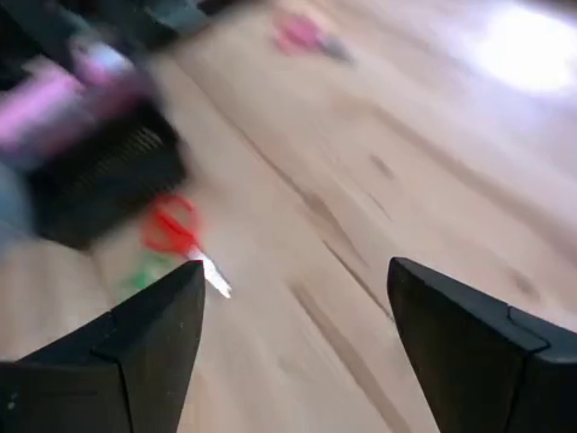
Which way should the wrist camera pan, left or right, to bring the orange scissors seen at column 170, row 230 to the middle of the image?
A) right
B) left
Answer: B
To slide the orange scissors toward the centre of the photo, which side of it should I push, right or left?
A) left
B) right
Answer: A
